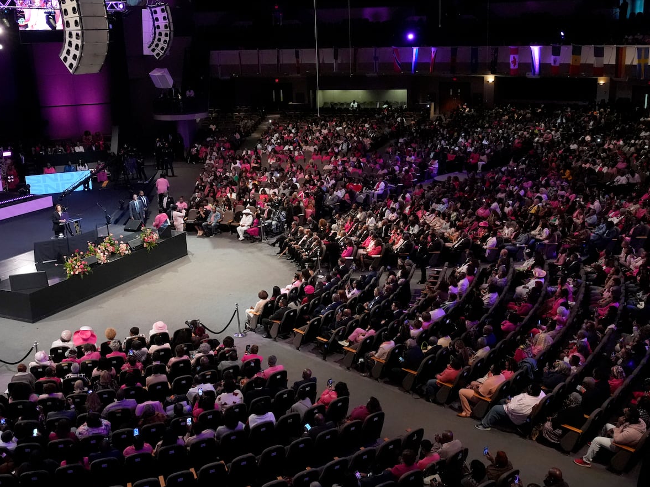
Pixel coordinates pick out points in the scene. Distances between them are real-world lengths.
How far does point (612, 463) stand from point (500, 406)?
1.57 meters

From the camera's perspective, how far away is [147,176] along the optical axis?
1108 inches

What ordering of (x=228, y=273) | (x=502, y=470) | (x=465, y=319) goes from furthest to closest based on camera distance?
(x=228, y=273)
(x=465, y=319)
(x=502, y=470)

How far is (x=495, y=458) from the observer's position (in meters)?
7.56

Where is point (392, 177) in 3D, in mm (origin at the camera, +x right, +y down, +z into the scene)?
(2093, -2039, 21707)

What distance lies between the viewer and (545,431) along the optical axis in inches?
349

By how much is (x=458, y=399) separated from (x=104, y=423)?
4864 mm

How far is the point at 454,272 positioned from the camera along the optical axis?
13821 millimetres

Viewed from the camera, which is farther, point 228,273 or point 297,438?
point 228,273

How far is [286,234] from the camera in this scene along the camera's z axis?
18498mm

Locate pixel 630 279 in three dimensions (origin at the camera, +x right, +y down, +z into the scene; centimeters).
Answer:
(555, 66, 1258)

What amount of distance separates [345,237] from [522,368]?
7806 millimetres

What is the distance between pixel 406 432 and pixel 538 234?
7.70m

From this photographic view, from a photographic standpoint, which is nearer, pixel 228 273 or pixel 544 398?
pixel 544 398

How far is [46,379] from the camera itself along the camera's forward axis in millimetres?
9771

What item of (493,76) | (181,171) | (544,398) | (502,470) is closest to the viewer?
(502,470)

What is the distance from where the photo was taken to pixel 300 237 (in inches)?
693

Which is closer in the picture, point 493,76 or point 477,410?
point 477,410

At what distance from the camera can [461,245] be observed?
50.8ft

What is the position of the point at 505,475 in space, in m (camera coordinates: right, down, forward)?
(1.79, 2.30, 6.93)

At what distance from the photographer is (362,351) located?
11.3 metres

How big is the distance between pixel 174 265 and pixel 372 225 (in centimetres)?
496

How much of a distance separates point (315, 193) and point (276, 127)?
12.7m
